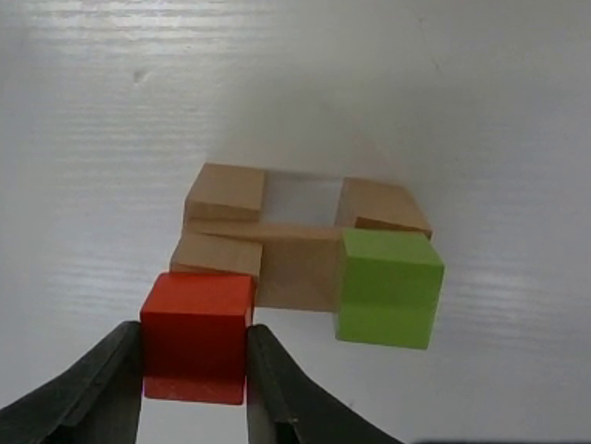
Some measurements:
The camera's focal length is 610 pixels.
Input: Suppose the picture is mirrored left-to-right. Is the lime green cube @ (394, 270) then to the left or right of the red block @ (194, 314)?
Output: Left.
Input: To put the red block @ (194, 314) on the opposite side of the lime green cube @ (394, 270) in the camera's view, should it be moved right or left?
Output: Right.
